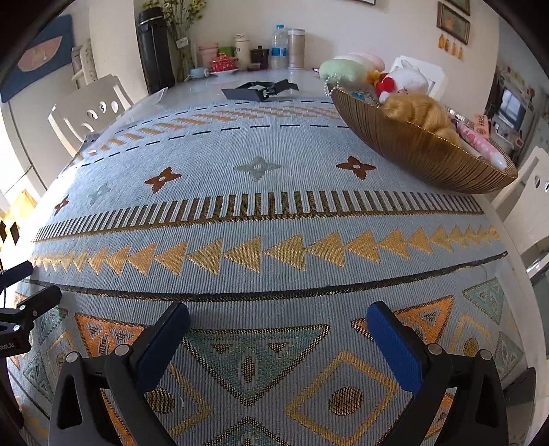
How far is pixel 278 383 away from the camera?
0.089m

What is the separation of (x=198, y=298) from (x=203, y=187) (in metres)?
0.104

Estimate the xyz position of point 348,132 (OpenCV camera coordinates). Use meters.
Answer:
(0.095, -0.146, 0.242)

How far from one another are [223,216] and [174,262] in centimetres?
4.9

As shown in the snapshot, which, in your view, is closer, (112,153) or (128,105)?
(112,153)

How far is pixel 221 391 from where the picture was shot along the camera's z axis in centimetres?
8.6

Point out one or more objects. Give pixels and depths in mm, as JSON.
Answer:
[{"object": "ribbed golden bowl", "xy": [422, 154], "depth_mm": 127}]

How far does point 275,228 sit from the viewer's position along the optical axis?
0.147 metres

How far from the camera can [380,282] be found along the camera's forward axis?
0.121m

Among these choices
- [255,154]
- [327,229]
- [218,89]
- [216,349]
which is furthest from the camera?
[218,89]

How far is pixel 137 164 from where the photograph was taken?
212mm

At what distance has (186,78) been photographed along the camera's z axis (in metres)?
0.593

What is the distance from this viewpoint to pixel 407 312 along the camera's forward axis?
108mm

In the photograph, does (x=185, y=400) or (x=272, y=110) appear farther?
(x=272, y=110)

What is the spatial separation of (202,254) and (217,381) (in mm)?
81

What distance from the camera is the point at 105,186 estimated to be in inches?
7.59

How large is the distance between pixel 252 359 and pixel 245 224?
9.0cm

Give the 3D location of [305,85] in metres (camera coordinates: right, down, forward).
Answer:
(0.072, -0.404, 0.428)
